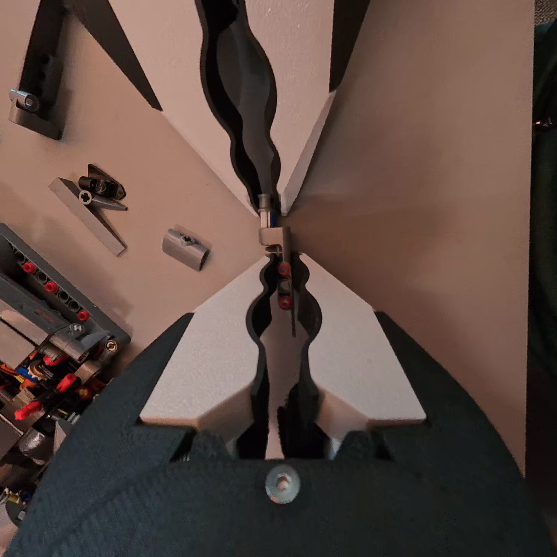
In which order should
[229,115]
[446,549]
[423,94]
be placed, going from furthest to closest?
[423,94] → [229,115] → [446,549]

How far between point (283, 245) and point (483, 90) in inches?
4.95

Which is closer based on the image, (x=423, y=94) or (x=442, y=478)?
(x=442, y=478)

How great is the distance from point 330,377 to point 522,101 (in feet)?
0.56

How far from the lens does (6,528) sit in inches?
5.52

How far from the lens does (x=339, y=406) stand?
6.5cm

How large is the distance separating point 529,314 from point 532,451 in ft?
0.40

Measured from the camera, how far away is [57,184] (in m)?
0.16

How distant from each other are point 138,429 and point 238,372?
0.03 metres

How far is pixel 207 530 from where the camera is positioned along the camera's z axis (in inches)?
1.70

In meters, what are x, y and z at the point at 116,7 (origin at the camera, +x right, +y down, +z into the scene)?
(-0.045, -0.076, 0.083)

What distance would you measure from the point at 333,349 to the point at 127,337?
14.0cm

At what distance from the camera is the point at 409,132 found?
147 millimetres

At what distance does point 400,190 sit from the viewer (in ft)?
0.49

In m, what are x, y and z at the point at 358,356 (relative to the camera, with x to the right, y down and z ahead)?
(0.022, 0.021, 0.077)

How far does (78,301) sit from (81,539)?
0.15 m

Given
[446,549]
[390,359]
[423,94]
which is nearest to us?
[446,549]

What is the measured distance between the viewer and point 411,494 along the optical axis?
0.152 feet

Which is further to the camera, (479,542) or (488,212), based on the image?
(488,212)

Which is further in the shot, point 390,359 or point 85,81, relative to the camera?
point 85,81

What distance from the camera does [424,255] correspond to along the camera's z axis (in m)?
0.15

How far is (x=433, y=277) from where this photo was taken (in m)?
0.15

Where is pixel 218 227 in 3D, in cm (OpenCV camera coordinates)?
(-3.3, -2.8, 16.2)
